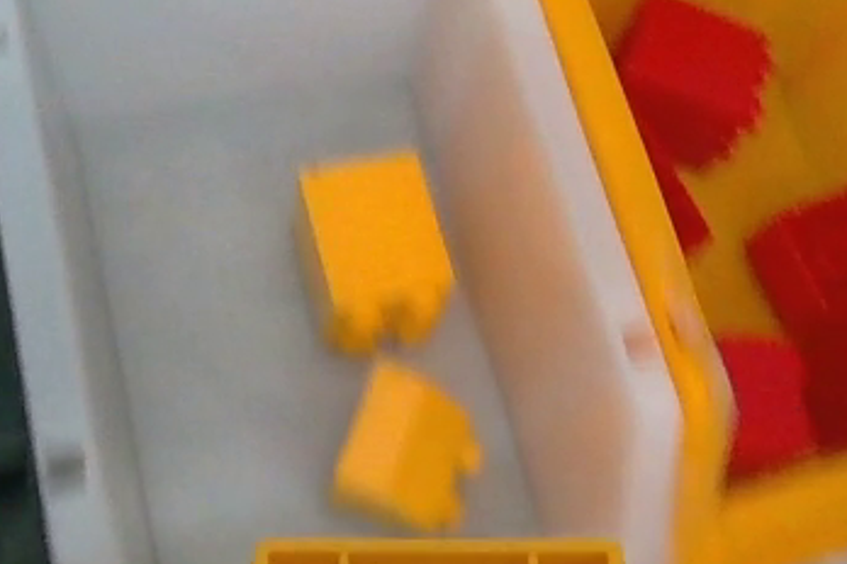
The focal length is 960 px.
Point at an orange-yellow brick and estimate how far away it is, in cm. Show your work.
Pixel: (376, 258)
Edge pixels: (352, 161), (395, 336)
Span in the image = √((395 - 352)² + (336 - 161)²) = 180 px
Real span ≈ 4.7 cm
Depth = focal length × real span / span in the image = 960 × 4.7 / 180 = 25.1 cm
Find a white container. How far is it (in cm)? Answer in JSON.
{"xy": [181, 40], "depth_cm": 24.2}
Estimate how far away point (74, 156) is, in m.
0.246
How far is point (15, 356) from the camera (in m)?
0.172
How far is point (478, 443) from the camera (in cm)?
26.0
